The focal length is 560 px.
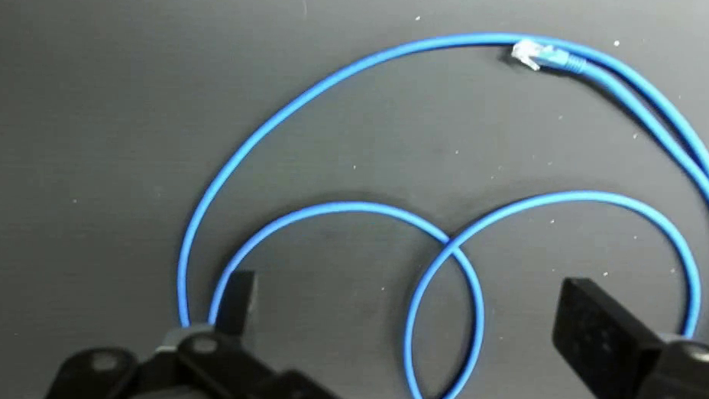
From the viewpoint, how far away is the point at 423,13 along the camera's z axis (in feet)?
1.12

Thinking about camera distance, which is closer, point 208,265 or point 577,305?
point 577,305

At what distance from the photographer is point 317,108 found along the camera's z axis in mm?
350

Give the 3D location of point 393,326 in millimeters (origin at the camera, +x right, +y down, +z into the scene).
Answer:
(27, 90, 397)

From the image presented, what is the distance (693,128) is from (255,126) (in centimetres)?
27.5

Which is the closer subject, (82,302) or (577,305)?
(577,305)

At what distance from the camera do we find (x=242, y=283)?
0.14 m

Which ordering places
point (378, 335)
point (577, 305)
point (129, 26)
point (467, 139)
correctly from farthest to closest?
point (378, 335) > point (467, 139) > point (129, 26) > point (577, 305)

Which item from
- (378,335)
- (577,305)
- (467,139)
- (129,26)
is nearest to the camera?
(577,305)

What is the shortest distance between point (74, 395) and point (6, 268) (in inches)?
12.86

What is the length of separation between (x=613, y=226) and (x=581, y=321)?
0.26 metres

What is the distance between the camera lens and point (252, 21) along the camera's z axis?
33.3 centimetres

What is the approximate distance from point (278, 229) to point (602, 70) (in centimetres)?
21.9

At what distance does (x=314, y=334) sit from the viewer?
0.39m

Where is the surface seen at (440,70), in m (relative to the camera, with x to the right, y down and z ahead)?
(0.051, -0.078, 0.352)

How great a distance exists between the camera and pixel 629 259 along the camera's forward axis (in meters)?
0.40

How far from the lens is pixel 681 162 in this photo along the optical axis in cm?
37.8

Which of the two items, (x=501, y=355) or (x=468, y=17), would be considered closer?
(x=468, y=17)

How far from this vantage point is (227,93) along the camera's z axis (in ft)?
1.12

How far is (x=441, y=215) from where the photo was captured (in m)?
0.38

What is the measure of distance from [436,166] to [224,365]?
279mm

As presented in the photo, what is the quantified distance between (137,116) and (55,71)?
5.4 centimetres

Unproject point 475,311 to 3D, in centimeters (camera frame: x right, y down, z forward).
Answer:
(8.4, 7.9, 39.7)
